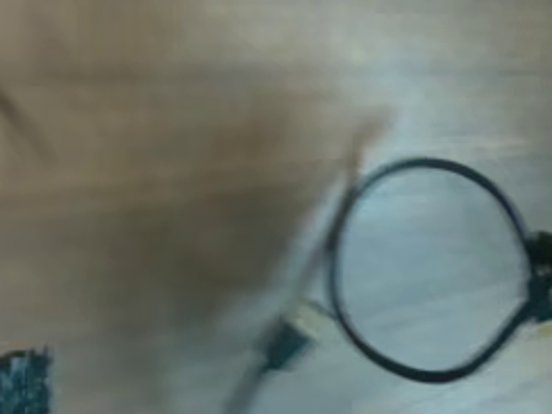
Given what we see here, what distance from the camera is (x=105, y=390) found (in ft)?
1.085

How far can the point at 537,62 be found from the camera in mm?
466

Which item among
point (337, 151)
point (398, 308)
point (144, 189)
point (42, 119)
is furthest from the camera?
point (398, 308)

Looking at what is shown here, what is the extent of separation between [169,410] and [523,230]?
257 millimetres

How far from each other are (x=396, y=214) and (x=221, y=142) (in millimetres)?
119

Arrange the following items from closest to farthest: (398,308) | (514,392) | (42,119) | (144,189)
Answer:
1. (42,119)
2. (144,189)
3. (398,308)
4. (514,392)

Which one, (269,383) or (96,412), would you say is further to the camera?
(269,383)

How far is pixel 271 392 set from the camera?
379 mm

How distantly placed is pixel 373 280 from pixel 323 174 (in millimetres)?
70

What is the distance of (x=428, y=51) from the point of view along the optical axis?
0.411m

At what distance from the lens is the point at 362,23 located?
1.256 feet

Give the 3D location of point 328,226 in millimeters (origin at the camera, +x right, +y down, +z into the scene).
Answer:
(28, 10, 386)

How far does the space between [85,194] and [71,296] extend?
0.138 ft

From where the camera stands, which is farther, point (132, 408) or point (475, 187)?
point (475, 187)

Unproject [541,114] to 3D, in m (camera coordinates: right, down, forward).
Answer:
(0.178, -0.061, 0.474)

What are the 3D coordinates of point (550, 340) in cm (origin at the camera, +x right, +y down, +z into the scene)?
(19.2, 9.3, 50.6)

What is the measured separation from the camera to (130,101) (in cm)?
32.0

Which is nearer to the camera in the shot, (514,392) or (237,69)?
(237,69)

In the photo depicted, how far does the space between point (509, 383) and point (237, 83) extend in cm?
28.2

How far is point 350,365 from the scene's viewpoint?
0.405m

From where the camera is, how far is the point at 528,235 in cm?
48.0

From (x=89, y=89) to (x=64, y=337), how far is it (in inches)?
4.01

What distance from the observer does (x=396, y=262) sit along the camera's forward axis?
1.366 ft
